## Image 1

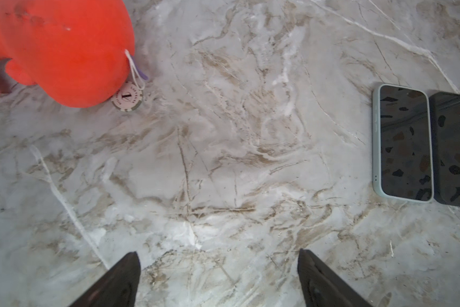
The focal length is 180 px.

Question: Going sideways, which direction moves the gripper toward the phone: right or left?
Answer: Right.

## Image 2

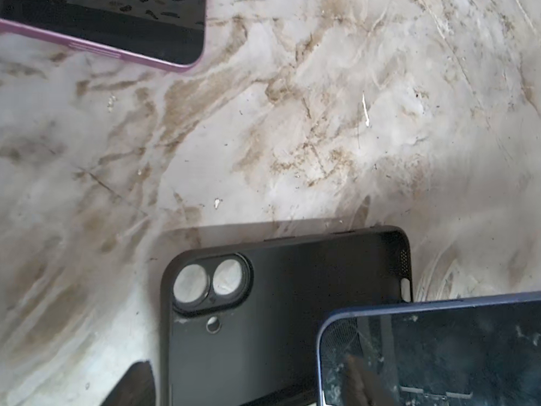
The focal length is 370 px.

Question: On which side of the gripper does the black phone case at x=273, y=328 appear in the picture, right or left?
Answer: Right.

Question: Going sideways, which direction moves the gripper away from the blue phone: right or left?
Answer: Left.

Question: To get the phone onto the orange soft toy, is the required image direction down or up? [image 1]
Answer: Up.

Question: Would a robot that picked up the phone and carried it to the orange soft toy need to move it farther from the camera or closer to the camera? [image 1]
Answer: Closer.

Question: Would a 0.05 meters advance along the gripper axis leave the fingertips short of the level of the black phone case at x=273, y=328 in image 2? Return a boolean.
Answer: True

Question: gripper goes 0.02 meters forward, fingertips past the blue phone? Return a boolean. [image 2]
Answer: False

